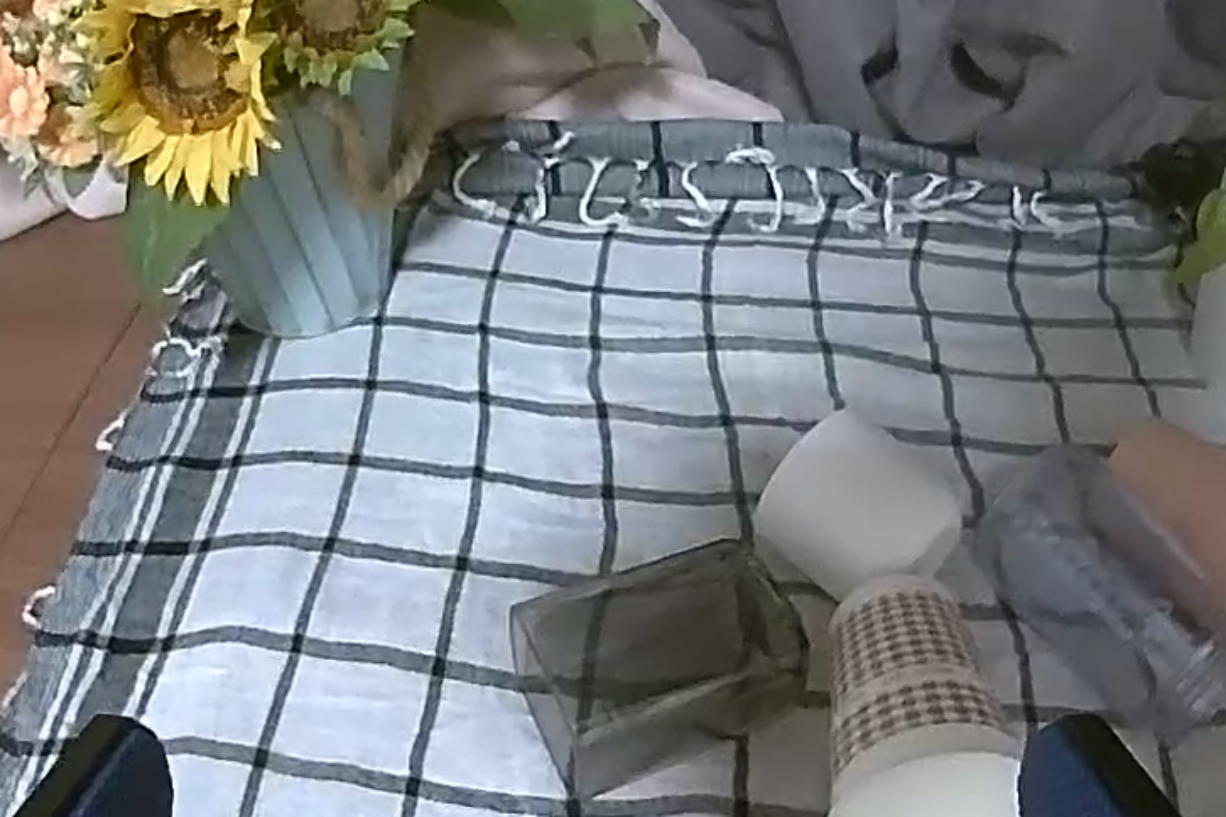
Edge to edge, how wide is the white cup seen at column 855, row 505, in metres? 0.073 m
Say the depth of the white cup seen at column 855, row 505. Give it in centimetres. 39.4 cm
